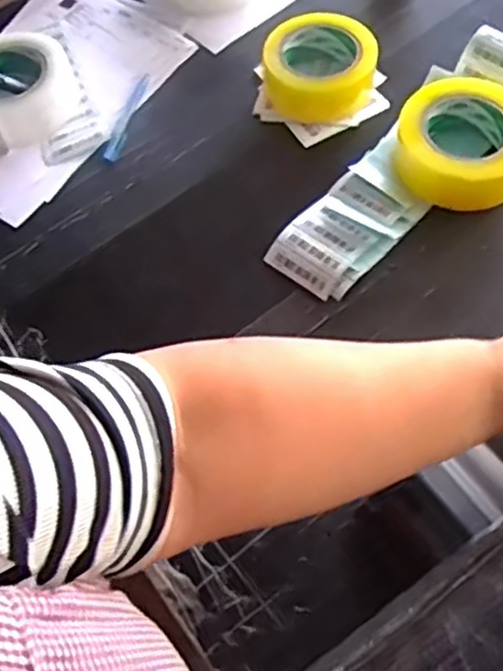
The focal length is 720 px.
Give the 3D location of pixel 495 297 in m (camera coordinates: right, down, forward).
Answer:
(0.215, -0.034, 0.627)

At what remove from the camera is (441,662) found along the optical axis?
403 millimetres

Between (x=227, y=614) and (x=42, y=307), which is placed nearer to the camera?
(x=227, y=614)

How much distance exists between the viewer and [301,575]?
535mm

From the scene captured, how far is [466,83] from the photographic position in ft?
2.196

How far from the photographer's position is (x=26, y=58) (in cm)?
76.5

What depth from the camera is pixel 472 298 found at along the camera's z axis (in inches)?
24.77

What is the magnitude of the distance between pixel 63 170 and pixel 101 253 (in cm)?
11.5

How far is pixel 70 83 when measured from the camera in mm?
750

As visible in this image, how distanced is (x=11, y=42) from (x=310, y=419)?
58.8 centimetres

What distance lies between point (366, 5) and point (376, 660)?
0.686m

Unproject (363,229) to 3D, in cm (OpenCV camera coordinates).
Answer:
(10.2, -9.8, 64.2)

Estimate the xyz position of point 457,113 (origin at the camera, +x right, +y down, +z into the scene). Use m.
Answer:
(0.198, -0.215, 0.670)

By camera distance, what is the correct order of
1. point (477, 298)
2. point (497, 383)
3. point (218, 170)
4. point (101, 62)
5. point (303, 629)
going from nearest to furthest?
point (497, 383), point (303, 629), point (477, 298), point (218, 170), point (101, 62)

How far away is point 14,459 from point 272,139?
514 mm

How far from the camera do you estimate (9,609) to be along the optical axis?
26.1 centimetres

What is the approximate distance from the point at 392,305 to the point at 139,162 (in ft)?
0.982

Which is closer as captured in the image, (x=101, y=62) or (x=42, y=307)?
(x=42, y=307)

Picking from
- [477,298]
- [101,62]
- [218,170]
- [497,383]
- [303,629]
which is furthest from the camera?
[101,62]

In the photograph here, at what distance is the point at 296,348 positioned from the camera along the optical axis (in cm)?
40.7

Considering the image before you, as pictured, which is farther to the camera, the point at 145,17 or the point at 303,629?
the point at 145,17

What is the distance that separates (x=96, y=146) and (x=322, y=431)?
471 millimetres

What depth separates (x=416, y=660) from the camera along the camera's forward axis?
40.7 cm
